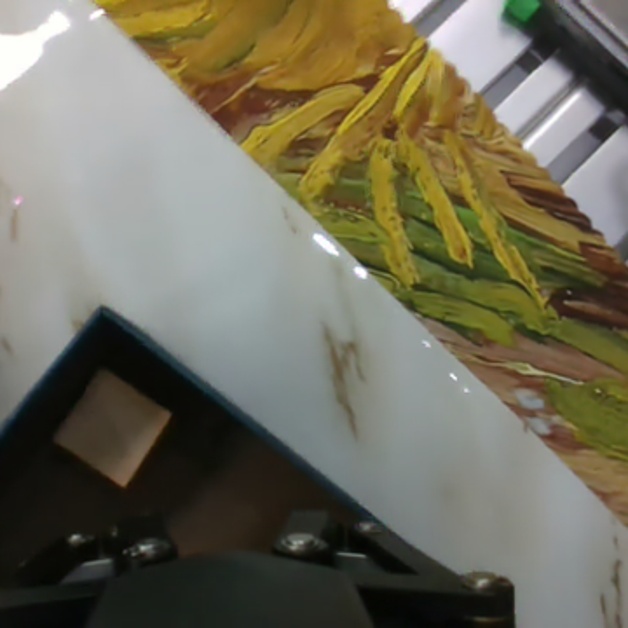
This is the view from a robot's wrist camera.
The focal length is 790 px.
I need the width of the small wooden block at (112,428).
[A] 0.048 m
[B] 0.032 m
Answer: B
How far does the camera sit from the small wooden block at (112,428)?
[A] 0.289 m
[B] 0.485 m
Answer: A
